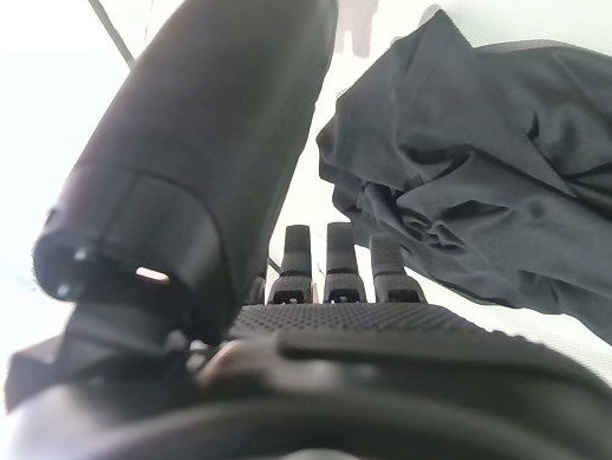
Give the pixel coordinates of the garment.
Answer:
(527, 224)

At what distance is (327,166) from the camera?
521 millimetres

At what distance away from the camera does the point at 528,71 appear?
0.268m

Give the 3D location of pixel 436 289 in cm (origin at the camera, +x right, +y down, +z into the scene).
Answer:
(18.7, 8.4, 53.4)

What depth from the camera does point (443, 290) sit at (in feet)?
1.725

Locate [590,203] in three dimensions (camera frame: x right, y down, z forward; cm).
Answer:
(20.0, -1.9, 26.5)

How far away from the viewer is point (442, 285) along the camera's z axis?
19.97 inches

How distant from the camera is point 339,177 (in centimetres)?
52.7

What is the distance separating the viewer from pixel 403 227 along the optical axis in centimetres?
43.9

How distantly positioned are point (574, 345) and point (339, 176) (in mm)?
336

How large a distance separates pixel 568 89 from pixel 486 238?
0.426ft

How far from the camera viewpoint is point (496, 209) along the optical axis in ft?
1.028

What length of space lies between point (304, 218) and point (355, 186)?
22.8cm

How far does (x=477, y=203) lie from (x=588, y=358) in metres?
0.235

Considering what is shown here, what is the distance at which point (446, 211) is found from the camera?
356 millimetres
